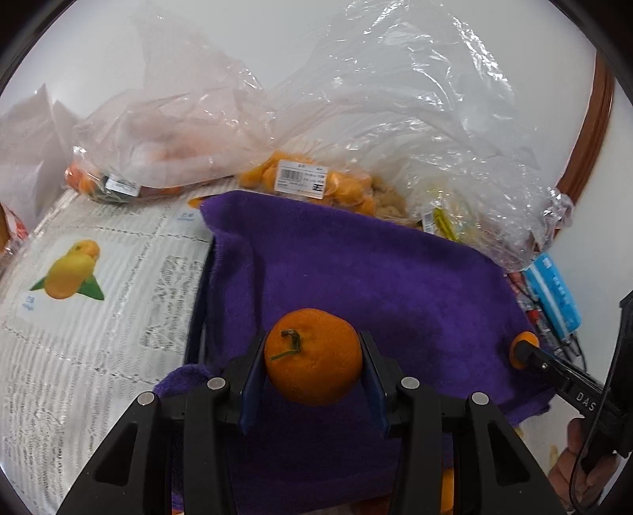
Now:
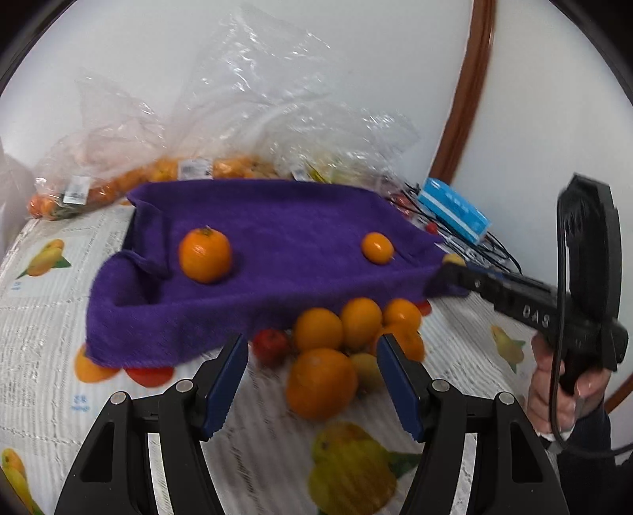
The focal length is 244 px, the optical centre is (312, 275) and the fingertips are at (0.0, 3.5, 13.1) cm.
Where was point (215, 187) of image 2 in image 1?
[327, 219]
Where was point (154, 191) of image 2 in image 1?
[243, 211]
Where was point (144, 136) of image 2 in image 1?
[239, 122]
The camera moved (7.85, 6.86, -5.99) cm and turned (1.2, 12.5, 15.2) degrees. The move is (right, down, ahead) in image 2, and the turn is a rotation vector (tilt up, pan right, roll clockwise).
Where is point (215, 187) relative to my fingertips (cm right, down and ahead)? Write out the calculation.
Match in image 1: (327, 219)
Lens distortion: too large to triangulate
Depth ≈ 27.0 cm
Right of the camera ≈ -12.1 cm
Down from the camera ≈ -10.9 cm
From the fingertips = (right, down, depth) − fingertips = (-12.1, -10.9, 27.0) − (0.0, 3.5, 13.1) = (-12.1, -14.4, 13.9) cm
Between the fingers? no
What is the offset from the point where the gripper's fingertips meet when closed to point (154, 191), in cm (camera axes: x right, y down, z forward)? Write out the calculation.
Match in image 1: (243, 211)
Lens distortion: too large to triangulate
Depth ≈ 22.7 cm
Right of the camera ≈ -18.4 cm
Down from the camera ≈ -9.7 cm
From the fingertips = (right, down, depth) − fingertips = (-18.4, -9.7, 22.7) − (0.0, 3.5, 13.1) = (-18.4, -13.2, 9.6) cm
Between the fingers? no
